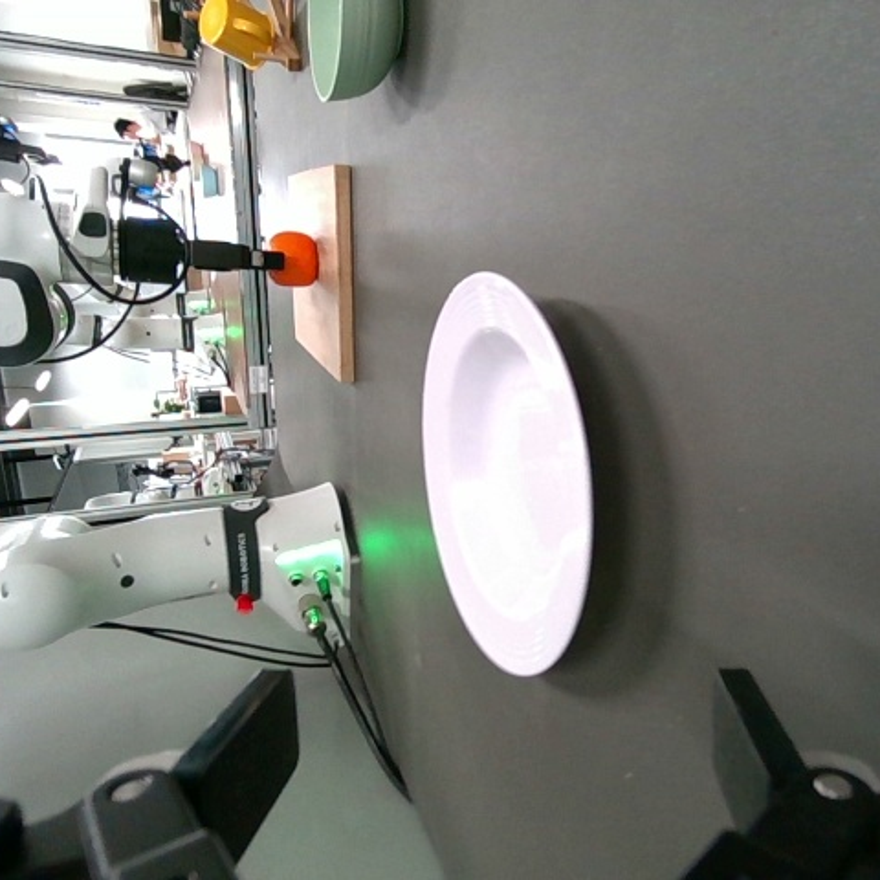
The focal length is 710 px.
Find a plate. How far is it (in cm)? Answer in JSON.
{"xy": [505, 473], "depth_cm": 43.4}
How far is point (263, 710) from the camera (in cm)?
13.3
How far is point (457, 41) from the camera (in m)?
0.465
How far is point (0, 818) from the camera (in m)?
0.098
